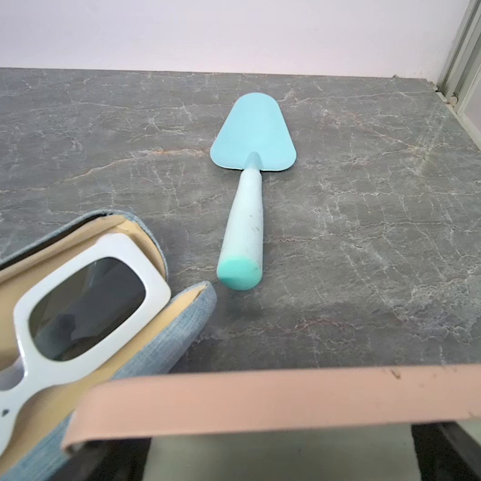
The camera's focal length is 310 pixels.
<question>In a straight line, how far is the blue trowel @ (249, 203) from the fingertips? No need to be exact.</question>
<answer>approx 0.14 metres</answer>
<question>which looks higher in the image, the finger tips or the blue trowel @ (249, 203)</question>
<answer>the blue trowel @ (249, 203)</answer>
